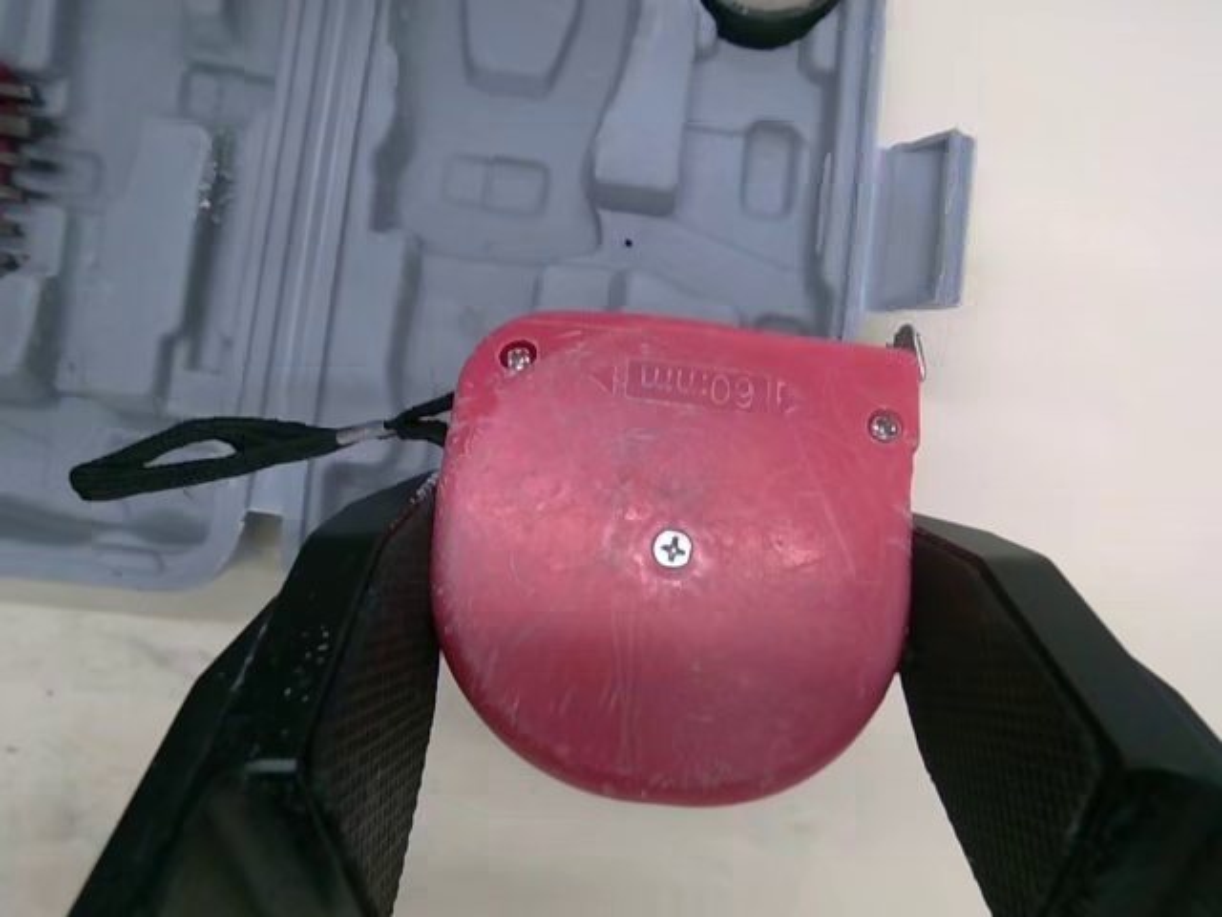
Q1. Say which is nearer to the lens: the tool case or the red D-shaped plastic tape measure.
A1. The red D-shaped plastic tape measure, I think.

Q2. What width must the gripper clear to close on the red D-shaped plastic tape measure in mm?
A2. I'd say 55 millimetres.

